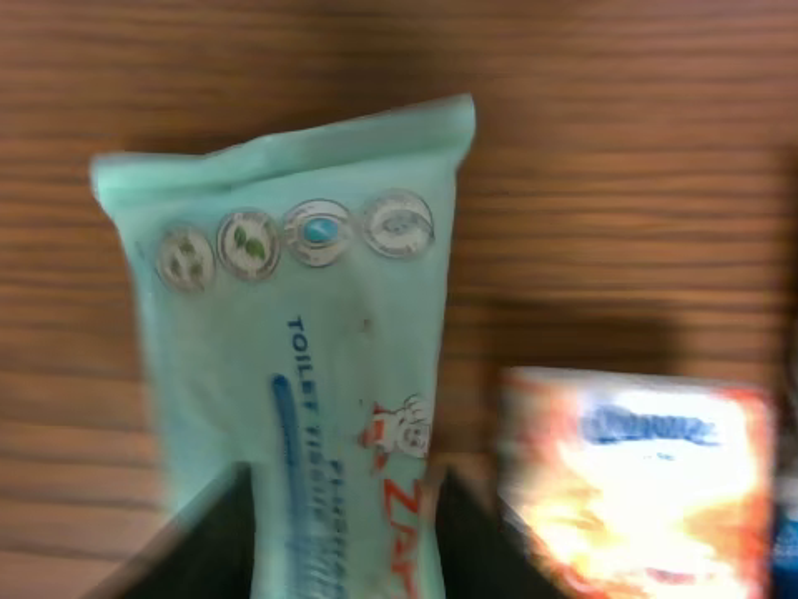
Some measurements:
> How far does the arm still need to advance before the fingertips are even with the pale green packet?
2.7 centimeters
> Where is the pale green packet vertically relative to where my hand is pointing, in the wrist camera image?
up: 3.9 centimeters
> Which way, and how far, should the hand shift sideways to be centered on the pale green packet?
left: 0.9 centimeters
